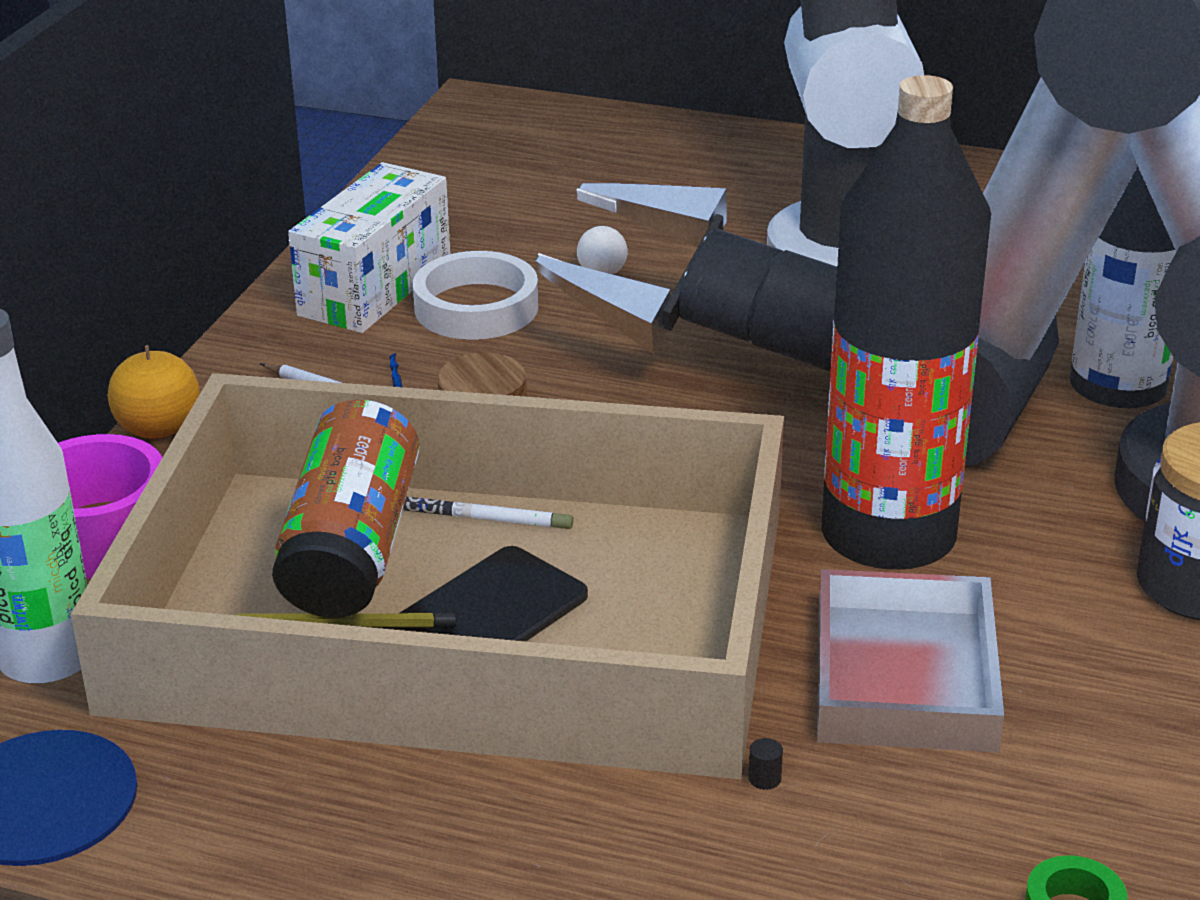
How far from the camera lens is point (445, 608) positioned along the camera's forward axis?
127.1cm

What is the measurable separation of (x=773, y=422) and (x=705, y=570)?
0.341 feet

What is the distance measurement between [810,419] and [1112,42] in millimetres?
371

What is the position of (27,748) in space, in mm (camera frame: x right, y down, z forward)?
(-325, 169, 1179)

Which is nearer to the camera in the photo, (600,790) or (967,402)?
(600,790)

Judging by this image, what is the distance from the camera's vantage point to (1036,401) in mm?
1480

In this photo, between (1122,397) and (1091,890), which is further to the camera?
(1122,397)

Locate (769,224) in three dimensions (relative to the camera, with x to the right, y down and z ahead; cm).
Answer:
(13.4, -17.8, 164.2)

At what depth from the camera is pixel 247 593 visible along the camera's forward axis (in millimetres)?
1298

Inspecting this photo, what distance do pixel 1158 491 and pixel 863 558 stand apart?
0.616 feet

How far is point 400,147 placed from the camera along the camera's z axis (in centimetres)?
183.8

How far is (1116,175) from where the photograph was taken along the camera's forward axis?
1.27 metres

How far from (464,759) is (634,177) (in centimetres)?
74.2

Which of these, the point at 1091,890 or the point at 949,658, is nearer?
the point at 1091,890

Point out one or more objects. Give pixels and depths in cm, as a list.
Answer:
- box [368,246]: 154.4 cm
- tray [908,661]: 123.7 cm

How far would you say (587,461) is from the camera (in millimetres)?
1358

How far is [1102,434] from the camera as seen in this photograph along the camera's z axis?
1.44 meters

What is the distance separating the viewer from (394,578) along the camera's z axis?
1.31 meters
